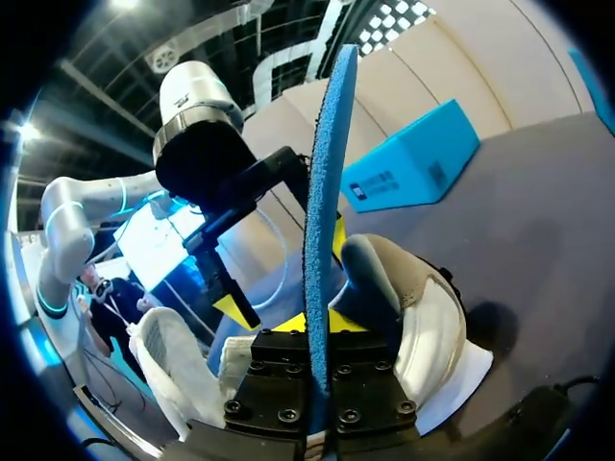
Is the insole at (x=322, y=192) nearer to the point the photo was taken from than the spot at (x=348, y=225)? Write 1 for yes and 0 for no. 1
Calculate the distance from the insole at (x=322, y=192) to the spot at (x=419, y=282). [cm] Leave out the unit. 5.8
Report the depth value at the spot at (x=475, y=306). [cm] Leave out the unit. 12.8
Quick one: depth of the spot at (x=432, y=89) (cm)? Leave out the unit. 158.3
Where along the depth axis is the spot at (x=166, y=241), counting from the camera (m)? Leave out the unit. 1.369
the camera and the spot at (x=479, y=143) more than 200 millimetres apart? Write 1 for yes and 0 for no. 1
